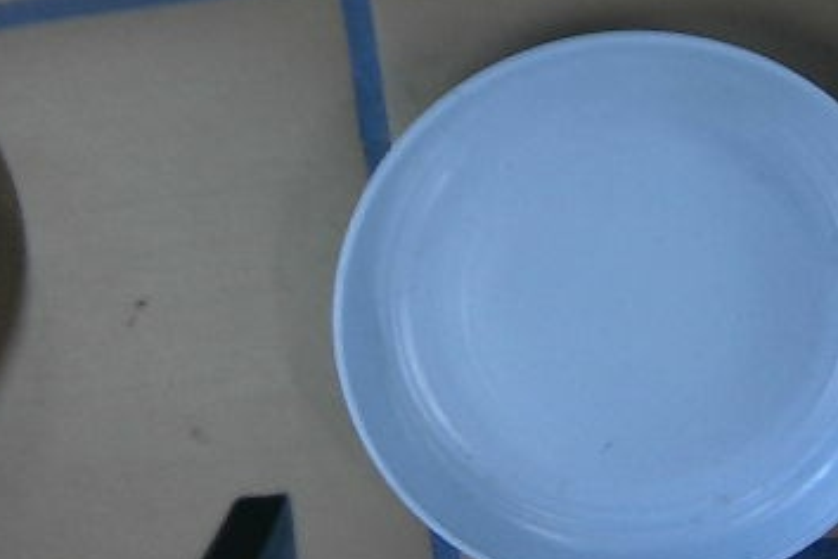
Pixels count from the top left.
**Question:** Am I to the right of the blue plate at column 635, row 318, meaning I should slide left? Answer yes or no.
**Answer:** no

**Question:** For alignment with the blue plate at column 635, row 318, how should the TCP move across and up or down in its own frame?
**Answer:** 2.0 cm right; 3.8 cm down.

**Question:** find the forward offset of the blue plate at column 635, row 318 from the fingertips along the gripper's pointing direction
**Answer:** 22.7 cm forward.

